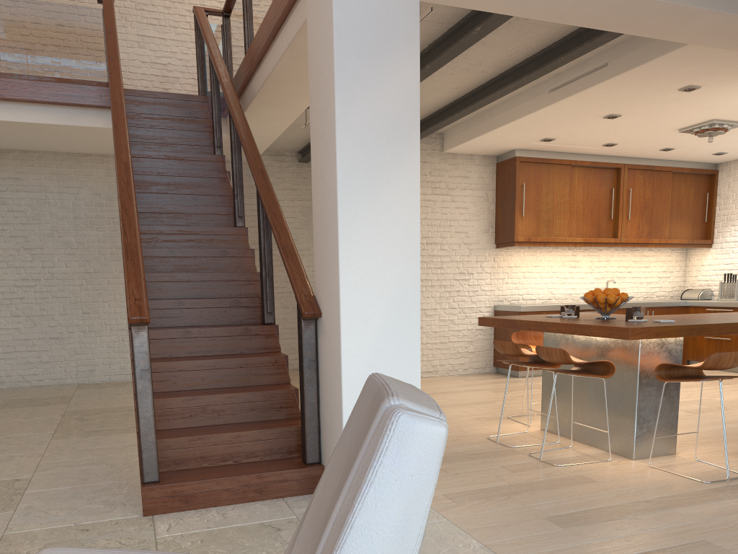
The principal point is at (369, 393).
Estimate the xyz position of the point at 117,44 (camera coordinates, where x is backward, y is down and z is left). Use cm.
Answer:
(-549, -305, 220)

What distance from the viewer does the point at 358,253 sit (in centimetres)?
314

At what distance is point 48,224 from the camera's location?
25.4 ft

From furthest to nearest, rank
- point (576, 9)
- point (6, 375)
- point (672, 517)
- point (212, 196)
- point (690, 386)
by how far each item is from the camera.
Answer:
point (6, 375) > point (690, 386) > point (212, 196) > point (576, 9) > point (672, 517)

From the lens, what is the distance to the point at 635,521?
3.13m

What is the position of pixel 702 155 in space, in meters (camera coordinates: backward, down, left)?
(-8.26, -3.14, -4.38)

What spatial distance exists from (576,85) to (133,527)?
5.08 m

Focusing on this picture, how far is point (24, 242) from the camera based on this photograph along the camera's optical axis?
7.69 m

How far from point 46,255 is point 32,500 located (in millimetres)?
5241

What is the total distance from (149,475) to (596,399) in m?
3.05

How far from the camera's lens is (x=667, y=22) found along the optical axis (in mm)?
3858

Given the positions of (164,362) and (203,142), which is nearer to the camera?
(164,362)

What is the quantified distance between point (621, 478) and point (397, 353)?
5.40 ft

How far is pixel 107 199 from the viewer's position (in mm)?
7941

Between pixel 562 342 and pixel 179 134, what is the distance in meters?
4.30

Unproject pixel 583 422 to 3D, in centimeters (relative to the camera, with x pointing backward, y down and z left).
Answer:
(-465, 21, -159)

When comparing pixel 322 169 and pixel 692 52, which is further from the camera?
pixel 692 52

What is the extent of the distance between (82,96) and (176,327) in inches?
141

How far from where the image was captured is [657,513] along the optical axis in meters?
3.23

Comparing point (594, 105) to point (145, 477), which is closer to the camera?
point (145, 477)

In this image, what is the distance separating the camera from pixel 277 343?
14.5 feet

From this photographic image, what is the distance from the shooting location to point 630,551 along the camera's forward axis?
278 centimetres

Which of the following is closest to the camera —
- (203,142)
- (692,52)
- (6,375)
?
(692,52)
